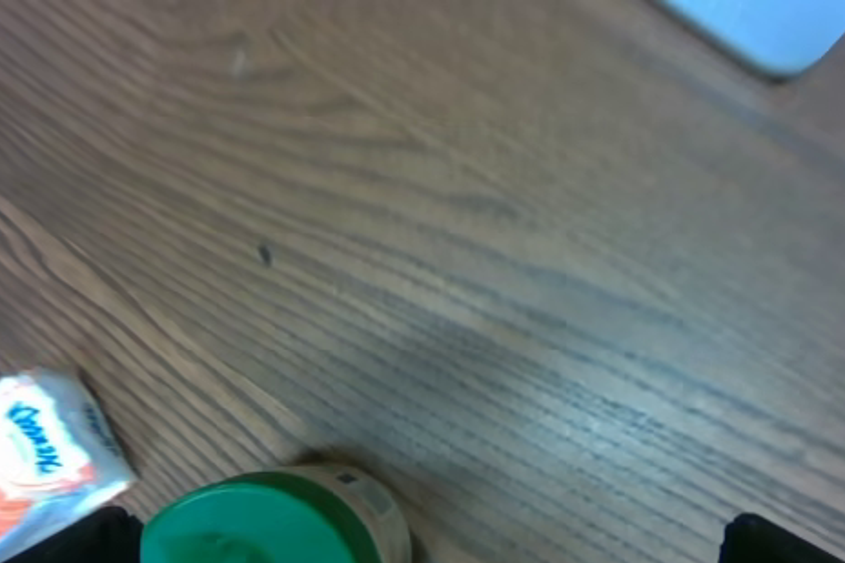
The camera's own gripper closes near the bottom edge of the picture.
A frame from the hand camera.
hmm, the green-lidded jar at x=277, y=549... left of my hand or right?

left

In this wrist-cam shot, should you move up or down to point straight at the green-lidded jar at x=277, y=549?

down

What is the projected distance from the fingertips to the green-lidded jar at x=277, y=549 along the approach direction? Use mm. Leave out the unit.

33

